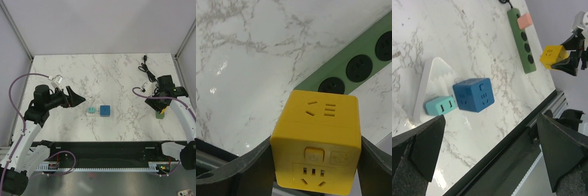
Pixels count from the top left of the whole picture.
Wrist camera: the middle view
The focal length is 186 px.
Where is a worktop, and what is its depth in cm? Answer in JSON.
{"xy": [238, 47], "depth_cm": 21.4}
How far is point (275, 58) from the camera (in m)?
0.232
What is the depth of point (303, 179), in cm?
14.1
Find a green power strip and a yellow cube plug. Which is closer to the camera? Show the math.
Green power strip: at (372, 58), depth ≈ 23.5 cm
Yellow cube plug: at (317, 142), depth ≈ 11.6 cm
Depths: 11.6 < 23.5
Answer: yellow cube plug
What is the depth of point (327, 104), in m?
0.145
